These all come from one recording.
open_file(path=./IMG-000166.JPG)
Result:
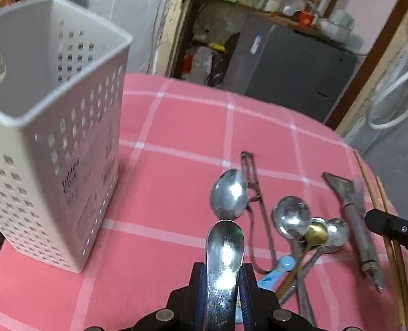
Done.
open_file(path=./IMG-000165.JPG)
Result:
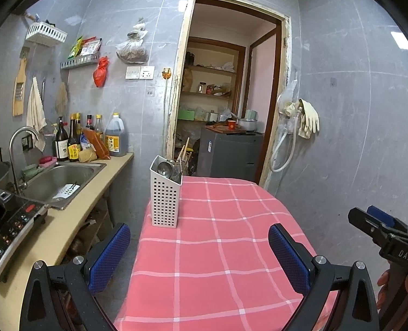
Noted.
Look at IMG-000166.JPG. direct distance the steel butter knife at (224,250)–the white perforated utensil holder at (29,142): 4.1 inches
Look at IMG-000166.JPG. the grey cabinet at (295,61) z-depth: 38.4 inches
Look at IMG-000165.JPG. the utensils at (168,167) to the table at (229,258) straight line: 11.2 inches
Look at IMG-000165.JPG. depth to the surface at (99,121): 34.2 inches
